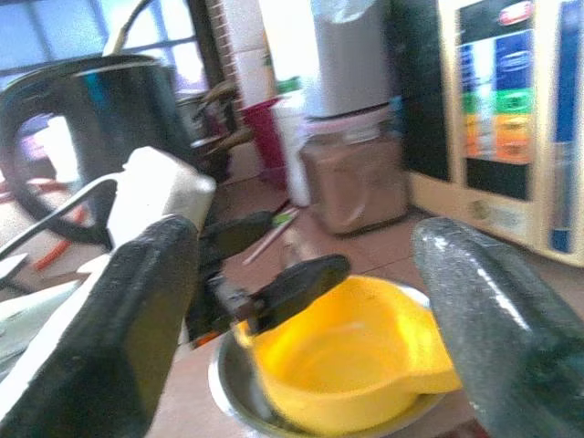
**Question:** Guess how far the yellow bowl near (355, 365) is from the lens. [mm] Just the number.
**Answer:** 251

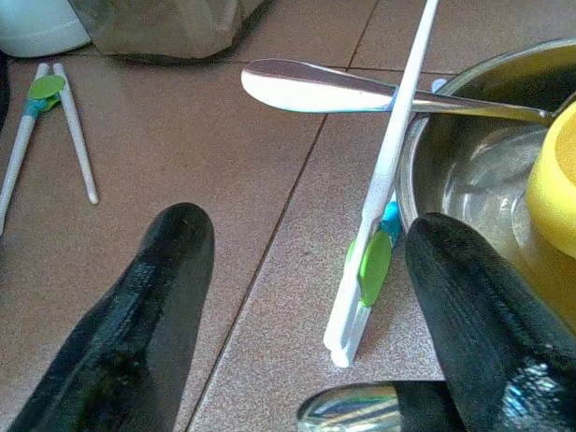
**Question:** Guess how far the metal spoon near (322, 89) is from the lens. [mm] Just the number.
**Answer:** 144

